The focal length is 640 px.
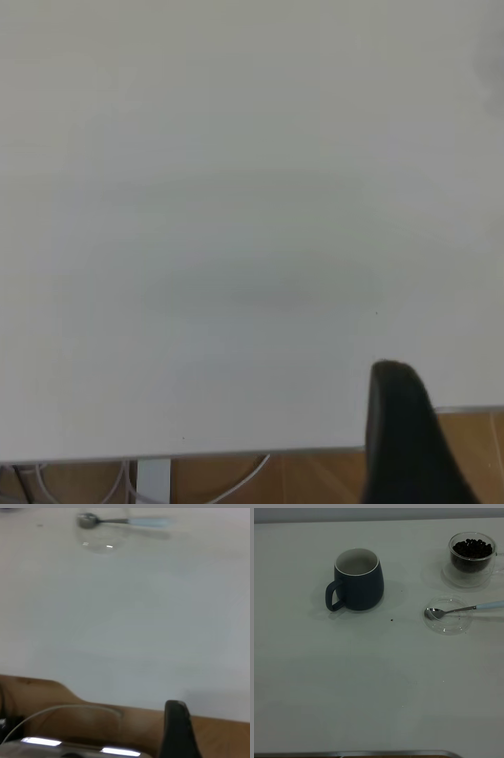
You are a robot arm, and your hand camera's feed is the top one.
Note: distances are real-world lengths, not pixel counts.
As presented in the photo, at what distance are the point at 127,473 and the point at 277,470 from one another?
0.274 m

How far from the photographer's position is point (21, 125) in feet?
1.832

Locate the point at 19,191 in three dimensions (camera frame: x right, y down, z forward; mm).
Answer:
(-189, -49, 529)

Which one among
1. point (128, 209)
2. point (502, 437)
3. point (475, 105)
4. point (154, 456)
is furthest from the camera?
point (502, 437)

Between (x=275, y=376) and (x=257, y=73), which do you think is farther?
(x=257, y=73)

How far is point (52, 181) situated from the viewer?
0.533m

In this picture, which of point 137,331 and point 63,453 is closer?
point 63,453

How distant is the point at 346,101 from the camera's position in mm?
565

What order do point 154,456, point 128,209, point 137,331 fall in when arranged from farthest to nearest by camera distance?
1. point 128,209
2. point 137,331
3. point 154,456

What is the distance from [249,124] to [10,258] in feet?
0.735

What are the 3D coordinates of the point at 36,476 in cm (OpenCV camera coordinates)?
(-40.1, 41.8, 120.7)

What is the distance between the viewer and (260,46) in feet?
1.947

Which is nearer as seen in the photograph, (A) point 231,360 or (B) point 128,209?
(A) point 231,360

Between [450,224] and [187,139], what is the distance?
0.229 meters

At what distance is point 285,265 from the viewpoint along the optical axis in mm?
497

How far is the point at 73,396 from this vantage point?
0.457 meters

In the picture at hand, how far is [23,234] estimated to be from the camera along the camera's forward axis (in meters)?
0.512

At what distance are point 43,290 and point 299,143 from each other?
23.9 cm

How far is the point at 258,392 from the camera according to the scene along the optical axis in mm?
455

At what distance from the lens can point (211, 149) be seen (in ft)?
1.789

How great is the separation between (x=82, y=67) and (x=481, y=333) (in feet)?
1.337

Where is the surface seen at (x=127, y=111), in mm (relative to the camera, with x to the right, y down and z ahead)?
(-108, -122, 563)

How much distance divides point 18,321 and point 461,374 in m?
0.325
